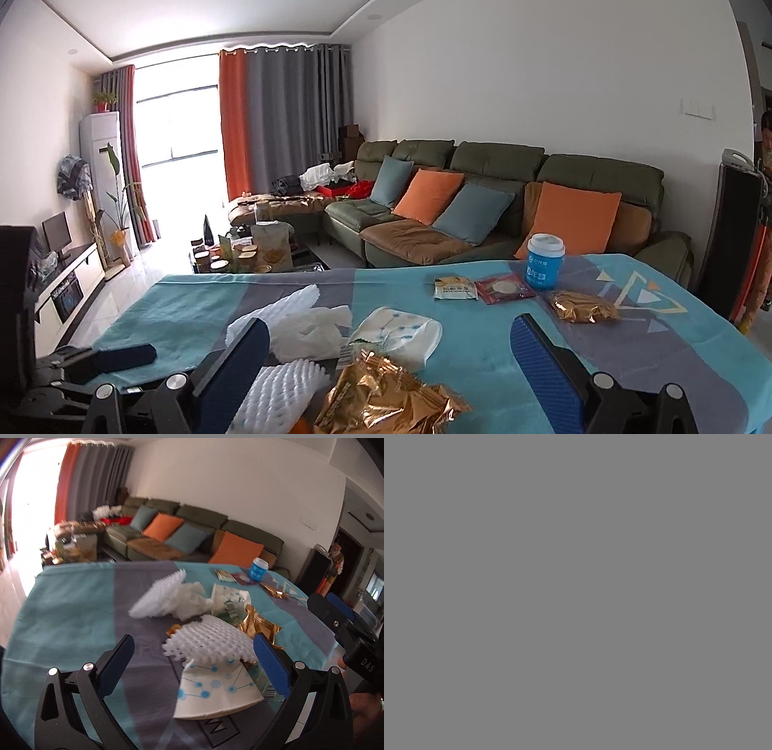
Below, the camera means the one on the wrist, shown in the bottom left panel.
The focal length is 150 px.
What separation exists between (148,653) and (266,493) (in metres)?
1.945

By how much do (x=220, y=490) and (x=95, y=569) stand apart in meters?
1.962

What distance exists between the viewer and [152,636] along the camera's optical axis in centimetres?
19.3

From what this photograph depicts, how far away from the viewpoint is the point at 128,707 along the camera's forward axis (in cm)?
10.3

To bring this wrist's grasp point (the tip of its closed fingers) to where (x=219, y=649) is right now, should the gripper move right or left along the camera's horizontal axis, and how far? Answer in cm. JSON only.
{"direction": "right", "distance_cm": 2.7}

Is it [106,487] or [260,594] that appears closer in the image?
[260,594]

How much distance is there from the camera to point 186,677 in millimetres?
128

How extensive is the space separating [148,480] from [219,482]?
1.594m

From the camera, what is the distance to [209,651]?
0.479 feet

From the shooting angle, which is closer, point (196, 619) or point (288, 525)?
point (196, 619)

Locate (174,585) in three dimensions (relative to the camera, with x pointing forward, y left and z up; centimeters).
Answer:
(22.6, 3.0, 1.2)

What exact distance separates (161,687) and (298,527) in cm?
187.6

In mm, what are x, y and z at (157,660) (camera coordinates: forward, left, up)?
(164, 45, -83)

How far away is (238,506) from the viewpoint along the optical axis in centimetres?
156.2

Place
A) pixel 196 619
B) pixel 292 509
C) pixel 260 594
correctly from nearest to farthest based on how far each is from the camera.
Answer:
pixel 196 619, pixel 260 594, pixel 292 509

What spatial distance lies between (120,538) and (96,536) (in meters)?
0.879

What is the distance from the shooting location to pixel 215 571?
0.432 m

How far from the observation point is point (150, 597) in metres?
0.199

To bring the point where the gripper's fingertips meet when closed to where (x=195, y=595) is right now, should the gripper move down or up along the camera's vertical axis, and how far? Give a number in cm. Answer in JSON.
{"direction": "up", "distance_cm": 3.2}

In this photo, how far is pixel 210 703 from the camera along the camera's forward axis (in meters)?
0.104

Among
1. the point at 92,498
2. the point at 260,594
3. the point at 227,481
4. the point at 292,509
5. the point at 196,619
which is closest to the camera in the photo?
the point at 196,619

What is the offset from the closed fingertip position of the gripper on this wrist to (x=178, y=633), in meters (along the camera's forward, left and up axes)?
(0.040, 0.018, -0.012)

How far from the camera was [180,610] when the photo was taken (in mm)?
215

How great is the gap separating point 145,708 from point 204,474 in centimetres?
240.1

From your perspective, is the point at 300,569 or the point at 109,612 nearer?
the point at 109,612

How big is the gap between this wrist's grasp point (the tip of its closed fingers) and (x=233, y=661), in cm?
6.0

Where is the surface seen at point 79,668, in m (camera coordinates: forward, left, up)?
(0.114, 0.131, -0.085)
